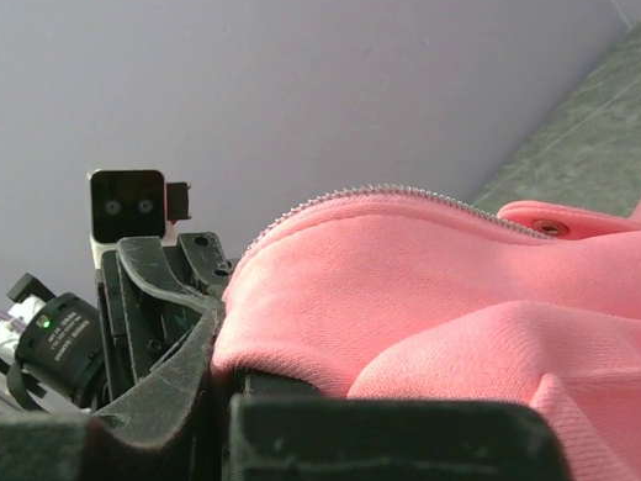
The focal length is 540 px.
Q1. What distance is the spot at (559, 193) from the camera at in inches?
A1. 26.0 inches

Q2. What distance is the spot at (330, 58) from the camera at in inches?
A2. 29.6 inches

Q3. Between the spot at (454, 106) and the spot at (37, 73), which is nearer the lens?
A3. the spot at (37, 73)

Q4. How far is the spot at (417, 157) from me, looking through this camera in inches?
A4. 31.5 inches

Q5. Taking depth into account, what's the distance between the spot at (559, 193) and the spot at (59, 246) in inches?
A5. 25.9 inches

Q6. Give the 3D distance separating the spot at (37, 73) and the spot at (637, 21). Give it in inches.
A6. 33.0 inches

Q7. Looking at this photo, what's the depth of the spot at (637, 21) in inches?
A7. 32.0 inches

